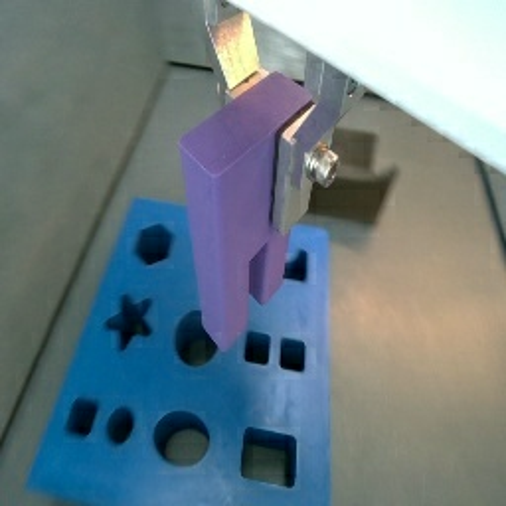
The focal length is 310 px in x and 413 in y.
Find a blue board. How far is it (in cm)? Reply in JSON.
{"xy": [149, 410], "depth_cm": 25.6}
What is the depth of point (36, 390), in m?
0.308
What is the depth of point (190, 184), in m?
0.121
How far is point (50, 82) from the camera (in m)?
0.321
